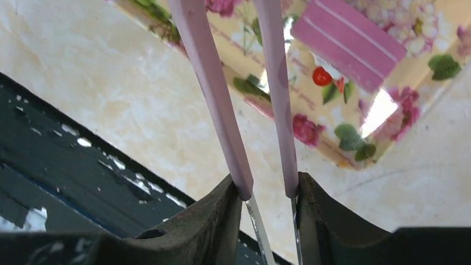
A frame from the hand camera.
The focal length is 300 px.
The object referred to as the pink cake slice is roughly 6.3 cm long.
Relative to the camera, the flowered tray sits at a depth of 19.4 cm.
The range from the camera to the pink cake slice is 17.6 cm.
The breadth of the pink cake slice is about 3.3 cm.
